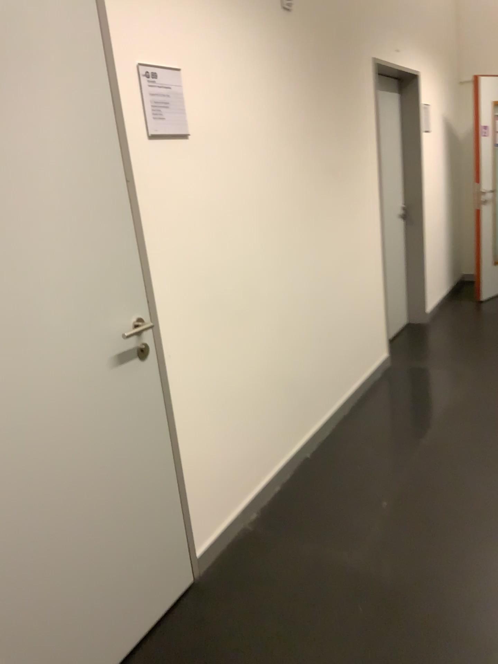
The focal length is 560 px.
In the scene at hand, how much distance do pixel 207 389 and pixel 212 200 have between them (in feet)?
2.37

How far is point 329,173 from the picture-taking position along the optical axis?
3.04 m

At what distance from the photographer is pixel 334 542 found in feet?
7.10

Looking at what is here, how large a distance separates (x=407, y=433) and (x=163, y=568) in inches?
60.5

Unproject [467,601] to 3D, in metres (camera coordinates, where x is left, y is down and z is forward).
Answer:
(-0.71, 0.90, 1.80)

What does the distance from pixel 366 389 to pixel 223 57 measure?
2188 millimetres

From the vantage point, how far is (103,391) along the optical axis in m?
1.65

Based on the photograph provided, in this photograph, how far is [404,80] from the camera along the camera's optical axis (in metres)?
4.48

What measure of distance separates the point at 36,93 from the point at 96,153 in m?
0.23

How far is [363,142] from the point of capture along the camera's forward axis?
347cm

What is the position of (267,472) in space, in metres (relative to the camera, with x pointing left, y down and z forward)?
(-0.09, 0.69, 2.62)

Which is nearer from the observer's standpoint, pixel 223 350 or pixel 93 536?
pixel 93 536

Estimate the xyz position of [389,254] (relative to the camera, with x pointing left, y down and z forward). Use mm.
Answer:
(-1113, -556, 4387)

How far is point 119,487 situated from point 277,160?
1583 millimetres

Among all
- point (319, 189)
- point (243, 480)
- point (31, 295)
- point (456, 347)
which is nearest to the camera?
point (31, 295)

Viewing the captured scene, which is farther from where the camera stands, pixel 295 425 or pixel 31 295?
pixel 295 425

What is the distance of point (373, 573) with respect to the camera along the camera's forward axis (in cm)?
198

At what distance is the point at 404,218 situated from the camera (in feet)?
15.0

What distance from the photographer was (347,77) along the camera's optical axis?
3211mm

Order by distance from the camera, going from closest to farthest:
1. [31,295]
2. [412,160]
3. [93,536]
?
[31,295] < [93,536] < [412,160]

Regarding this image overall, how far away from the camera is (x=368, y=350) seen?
375 cm

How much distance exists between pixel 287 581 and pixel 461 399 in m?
1.74

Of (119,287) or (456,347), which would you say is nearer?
(119,287)
